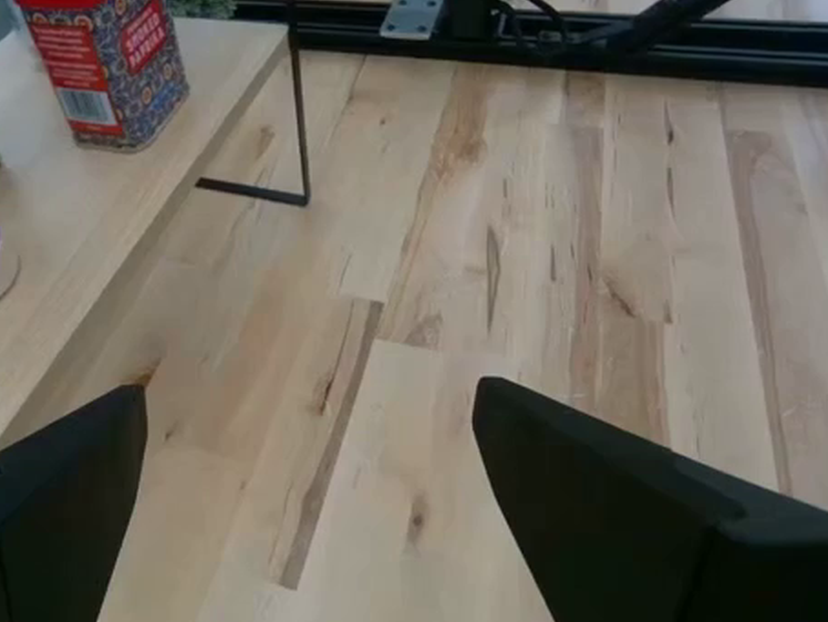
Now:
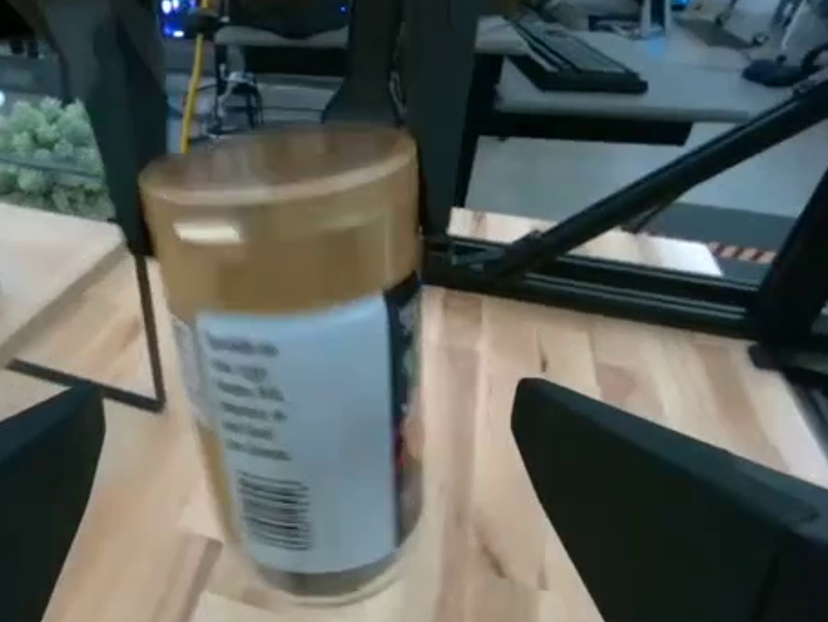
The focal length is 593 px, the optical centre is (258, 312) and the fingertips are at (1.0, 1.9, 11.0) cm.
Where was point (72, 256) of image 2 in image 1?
[241, 59]
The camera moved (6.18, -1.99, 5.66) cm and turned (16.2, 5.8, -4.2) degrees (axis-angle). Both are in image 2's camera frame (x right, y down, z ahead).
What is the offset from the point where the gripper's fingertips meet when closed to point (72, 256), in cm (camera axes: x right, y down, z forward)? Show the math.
In image 1: (241, 59)
Lens distortion: small
Without the rotation = (241, 59) rotated by (-16.2, -5.8, 4.2) degrees = (195, 237)
Shift in x = 195 - 72 = 123 px
Pixels from centre = 195 - 258 = -63 px
Depth = (focal length × move right - pixels from centre × move ahead) / shift = (593 × 6.18 - (-63) × 5.66) / 123 = (3664.74 - (-356.58)) / 123 = 4021.32 / 123 = 32.7 cm
Right of the camera = (x - centre x) × depth / focal length = (72 - 258) × 32.7 / 593 = -10.3 cm
Down from the camera = (y - centre y) × depth / focal length = (256 - 312) × 32.7 / 593 = -3.1 cm
From the fingertips = (right, down, depth) - fingertips = (-10.3, -3.1, 32.7) - (1.0, 1.9, 11.0) = (-11.3, -5.0, 21.7) cm
Would the fingertips close on that exact spot? no
